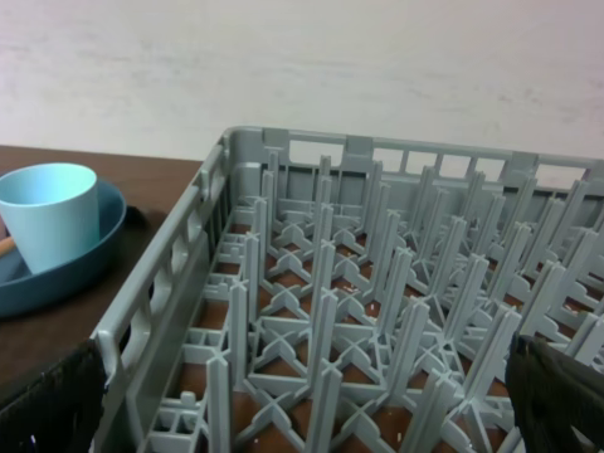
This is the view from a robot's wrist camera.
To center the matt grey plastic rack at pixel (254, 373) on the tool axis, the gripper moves 0.030m left and 0.135m down.
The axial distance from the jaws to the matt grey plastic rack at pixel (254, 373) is 0.138m.
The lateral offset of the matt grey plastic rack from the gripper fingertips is 0.030m left.
